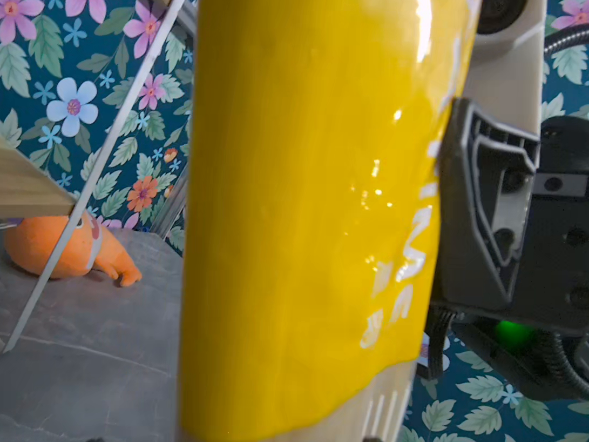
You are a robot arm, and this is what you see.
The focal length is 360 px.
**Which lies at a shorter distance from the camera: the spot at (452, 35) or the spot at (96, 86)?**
spot at (452, 35)

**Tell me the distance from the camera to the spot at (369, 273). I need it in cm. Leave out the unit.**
9

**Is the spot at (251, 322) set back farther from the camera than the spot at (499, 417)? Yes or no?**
no

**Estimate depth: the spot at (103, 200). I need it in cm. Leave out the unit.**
69

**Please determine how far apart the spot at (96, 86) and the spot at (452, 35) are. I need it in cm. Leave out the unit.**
61

